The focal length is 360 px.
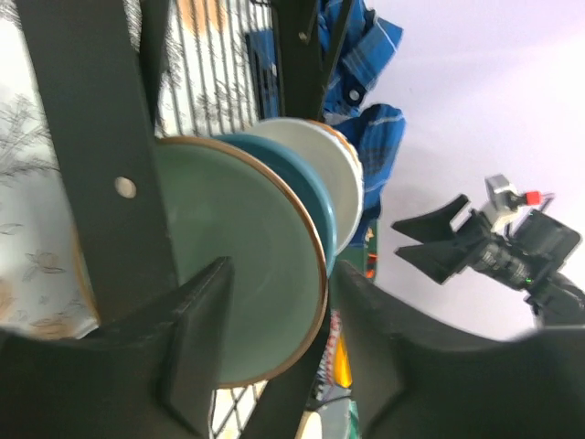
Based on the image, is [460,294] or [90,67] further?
[460,294]

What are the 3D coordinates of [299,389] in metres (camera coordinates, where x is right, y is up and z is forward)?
(0.015, -0.174, 0.374)

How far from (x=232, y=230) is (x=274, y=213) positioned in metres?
0.023

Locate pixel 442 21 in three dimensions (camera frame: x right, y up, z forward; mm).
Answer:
(301, 385, 678)

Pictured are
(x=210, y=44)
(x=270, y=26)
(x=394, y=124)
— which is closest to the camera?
(x=210, y=44)

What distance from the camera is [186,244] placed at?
0.173 m

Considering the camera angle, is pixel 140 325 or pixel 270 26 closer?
pixel 140 325

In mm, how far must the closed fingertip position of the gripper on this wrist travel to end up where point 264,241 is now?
26

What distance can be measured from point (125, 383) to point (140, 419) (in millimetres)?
15

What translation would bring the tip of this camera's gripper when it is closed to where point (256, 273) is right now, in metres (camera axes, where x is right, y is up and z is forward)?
(-0.013, -0.007, 0.030)

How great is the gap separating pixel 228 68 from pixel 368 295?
0.934 ft

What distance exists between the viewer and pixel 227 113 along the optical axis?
32.5cm

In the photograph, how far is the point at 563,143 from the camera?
68.8 cm

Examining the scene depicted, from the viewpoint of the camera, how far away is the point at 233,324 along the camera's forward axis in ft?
0.610

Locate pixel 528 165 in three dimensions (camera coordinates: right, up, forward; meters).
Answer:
(0.495, 0.117, 0.721)

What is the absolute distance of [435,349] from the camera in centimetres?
5.1

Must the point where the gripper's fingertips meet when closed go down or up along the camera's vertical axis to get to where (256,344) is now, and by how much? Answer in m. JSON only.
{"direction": "down", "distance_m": 0.046}

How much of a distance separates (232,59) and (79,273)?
24.1 centimetres

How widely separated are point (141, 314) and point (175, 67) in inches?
8.56

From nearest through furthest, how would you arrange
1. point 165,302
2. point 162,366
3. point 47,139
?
point 162,366, point 165,302, point 47,139

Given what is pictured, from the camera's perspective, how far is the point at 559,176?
711 mm

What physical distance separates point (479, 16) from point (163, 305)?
798 mm

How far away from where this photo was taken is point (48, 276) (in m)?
0.170

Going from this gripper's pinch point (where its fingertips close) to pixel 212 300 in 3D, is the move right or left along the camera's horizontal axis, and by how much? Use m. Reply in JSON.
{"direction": "left", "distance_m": 0.021}

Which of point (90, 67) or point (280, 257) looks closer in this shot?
point (90, 67)

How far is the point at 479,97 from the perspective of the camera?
0.705 m

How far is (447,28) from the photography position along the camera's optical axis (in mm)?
680
